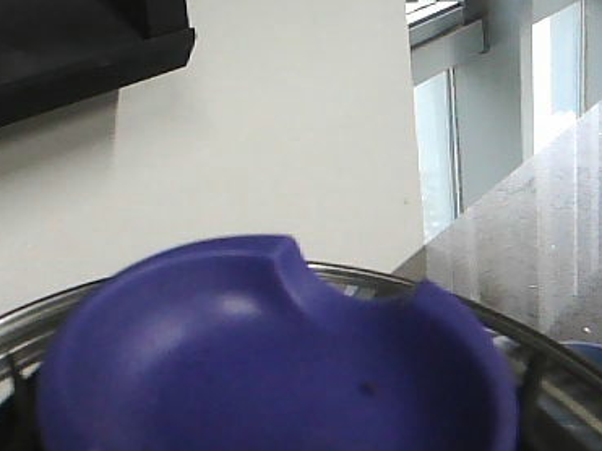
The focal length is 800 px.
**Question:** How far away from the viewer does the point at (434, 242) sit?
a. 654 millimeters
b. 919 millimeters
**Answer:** b

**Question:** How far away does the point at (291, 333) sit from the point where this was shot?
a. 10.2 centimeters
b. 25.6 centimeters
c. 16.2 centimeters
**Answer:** a

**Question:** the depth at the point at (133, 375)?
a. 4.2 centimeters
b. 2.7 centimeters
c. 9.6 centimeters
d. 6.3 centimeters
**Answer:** c

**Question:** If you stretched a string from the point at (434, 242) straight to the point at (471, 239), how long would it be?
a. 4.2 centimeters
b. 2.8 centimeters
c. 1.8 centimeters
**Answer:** a

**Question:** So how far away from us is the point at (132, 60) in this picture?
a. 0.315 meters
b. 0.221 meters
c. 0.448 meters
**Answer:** c

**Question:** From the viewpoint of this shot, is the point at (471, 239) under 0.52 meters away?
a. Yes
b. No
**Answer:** b

